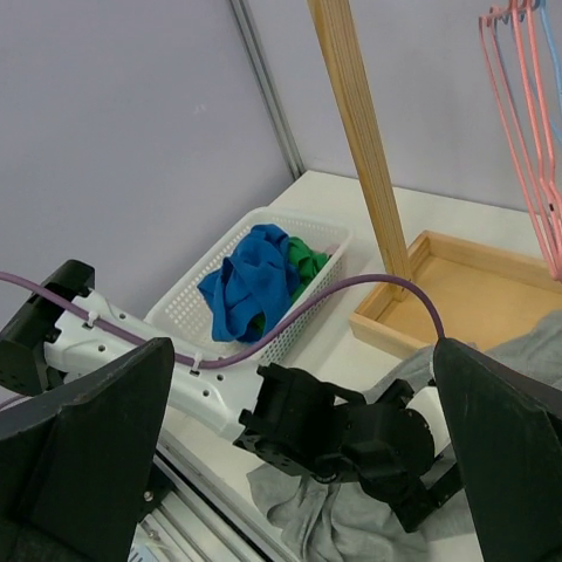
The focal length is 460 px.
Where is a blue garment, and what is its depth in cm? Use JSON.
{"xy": [254, 281], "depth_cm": 73.7}
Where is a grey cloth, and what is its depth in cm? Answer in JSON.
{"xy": [333, 521], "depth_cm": 56.3}
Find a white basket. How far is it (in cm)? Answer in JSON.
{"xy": [182, 313], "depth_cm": 85.2}
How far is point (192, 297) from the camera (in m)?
0.863
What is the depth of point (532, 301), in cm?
71.8
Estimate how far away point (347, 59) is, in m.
0.509
